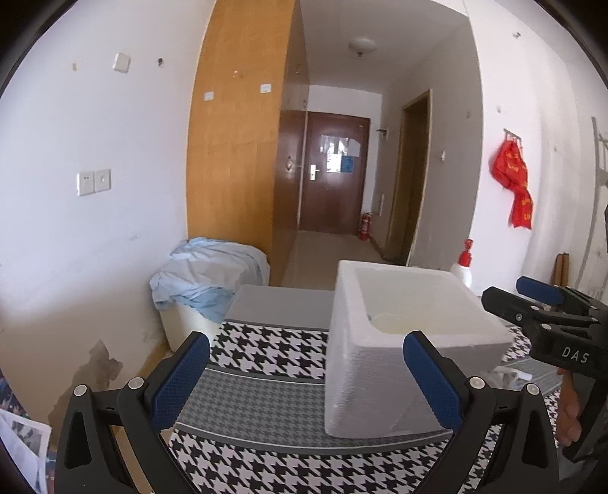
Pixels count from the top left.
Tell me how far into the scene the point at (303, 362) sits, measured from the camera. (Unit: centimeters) 34.7
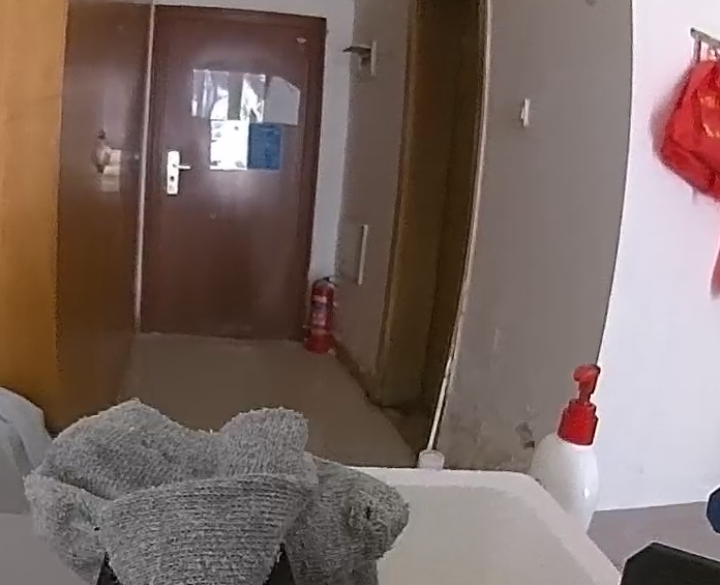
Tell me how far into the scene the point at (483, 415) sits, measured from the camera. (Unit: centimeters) 203.5
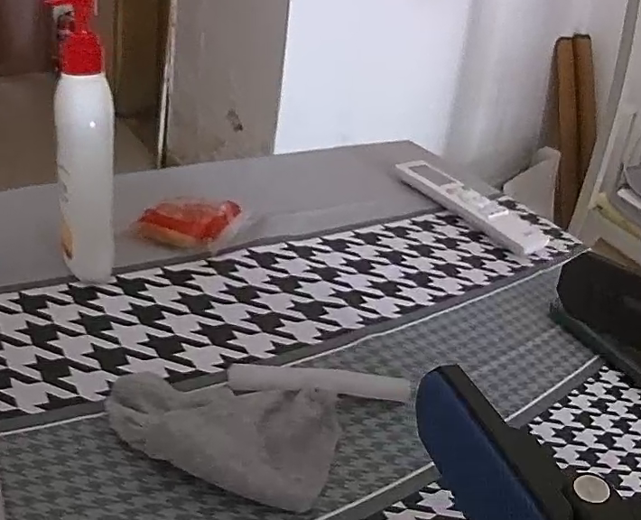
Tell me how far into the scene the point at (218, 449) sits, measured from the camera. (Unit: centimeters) 25.0
